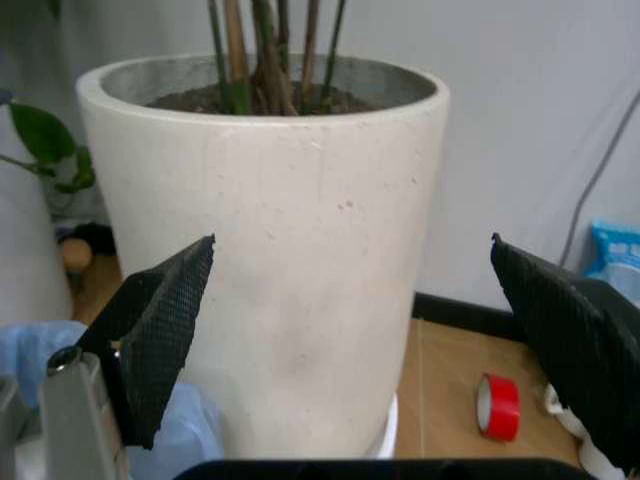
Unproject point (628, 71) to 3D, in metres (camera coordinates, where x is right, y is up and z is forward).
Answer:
(0.569, 0.236, 0.584)

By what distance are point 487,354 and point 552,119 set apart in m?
0.417

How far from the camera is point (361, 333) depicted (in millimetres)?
324

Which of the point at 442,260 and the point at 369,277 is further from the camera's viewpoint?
the point at 442,260

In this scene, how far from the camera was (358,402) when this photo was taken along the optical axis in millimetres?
366

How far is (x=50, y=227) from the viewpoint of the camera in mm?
742

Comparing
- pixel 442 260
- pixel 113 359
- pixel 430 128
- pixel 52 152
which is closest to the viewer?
pixel 113 359

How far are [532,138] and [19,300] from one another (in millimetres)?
1095

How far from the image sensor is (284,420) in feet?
1.103

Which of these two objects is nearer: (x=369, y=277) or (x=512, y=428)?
(x=369, y=277)

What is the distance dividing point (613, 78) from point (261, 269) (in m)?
0.723

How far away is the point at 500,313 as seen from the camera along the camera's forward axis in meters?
0.799

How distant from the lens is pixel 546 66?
613mm

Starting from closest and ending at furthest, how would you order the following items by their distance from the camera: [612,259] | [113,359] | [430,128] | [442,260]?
[113,359]
[430,128]
[612,259]
[442,260]

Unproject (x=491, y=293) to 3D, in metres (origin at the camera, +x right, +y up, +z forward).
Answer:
(0.431, -0.092, 0.794)

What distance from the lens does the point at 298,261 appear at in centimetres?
26.6

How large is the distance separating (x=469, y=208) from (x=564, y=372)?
0.716 metres

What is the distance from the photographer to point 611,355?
0.073 m

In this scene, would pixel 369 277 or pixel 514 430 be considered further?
pixel 514 430

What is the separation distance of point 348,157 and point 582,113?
0.638m

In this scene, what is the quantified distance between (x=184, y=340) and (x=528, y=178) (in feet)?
2.558

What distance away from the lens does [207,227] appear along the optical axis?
0.833 ft

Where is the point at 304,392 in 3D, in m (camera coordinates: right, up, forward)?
(-0.013, -0.112, 0.326)
